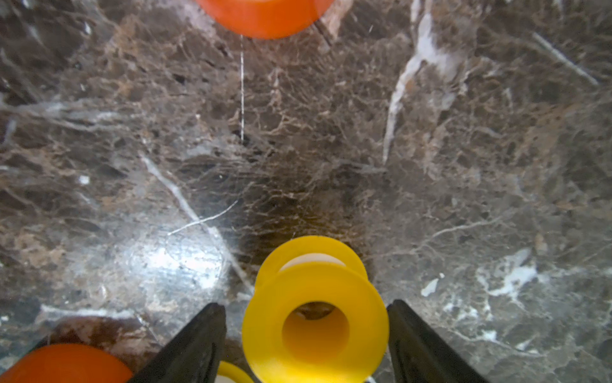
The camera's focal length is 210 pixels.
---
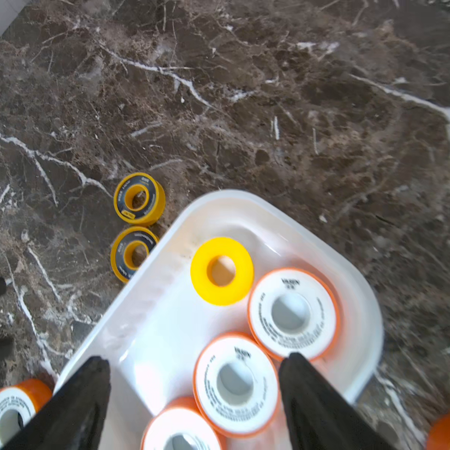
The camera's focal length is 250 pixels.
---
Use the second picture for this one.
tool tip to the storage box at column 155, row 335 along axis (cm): 11.9
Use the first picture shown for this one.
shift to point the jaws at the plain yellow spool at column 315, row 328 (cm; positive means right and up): [0.4, -1.5]
